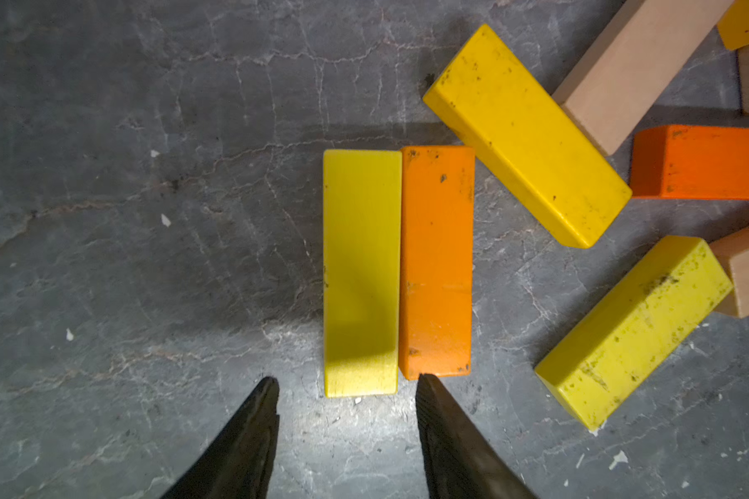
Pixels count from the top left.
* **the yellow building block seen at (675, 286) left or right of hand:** right
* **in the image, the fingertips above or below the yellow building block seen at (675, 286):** below
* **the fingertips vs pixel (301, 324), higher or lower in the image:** lower
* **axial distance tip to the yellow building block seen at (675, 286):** 3.6 cm
